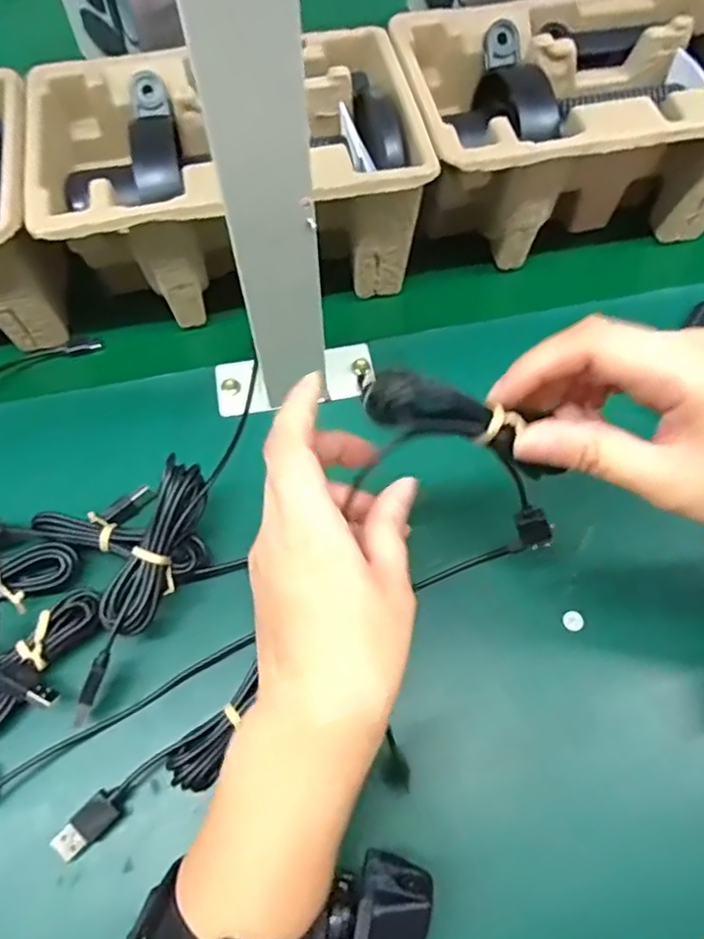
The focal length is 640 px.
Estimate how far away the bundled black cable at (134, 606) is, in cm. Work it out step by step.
Edges: (200, 467), (79, 725)
True size ≈ 14.1 cm
Size in the image = √((200 − 79)² + (725 − 467)²) = 285 px
Depth = focal length × true size ÷ size in the image = 640 × 14.1 ÷ 285 = 31.7 cm
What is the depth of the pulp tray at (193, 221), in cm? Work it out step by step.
Edges: (25, 172), (440, 172)
True size ≈ 27.3 cm
Size in the image = 440 − 25 = 415 px
Depth = focal length × true size ÷ size in the image = 640 × 27.3 ÷ 415 = 42.1 cm
